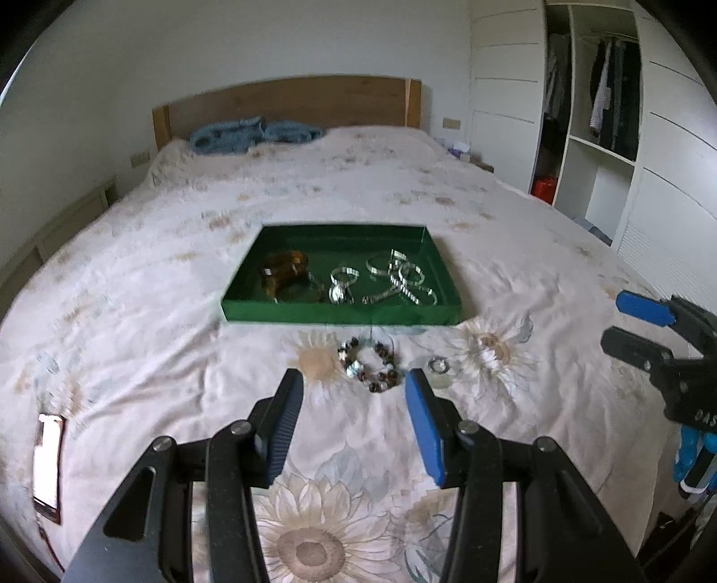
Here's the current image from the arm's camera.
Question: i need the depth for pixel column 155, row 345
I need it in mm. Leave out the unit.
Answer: 290

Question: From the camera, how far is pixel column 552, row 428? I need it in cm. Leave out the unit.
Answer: 21.1

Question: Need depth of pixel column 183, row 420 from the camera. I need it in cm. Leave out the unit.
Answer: 22.1

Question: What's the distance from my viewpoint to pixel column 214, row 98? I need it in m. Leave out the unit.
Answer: 1.238

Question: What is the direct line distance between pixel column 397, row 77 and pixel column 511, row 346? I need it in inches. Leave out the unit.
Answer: 77.5

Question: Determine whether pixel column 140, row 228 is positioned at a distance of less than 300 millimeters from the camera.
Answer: no

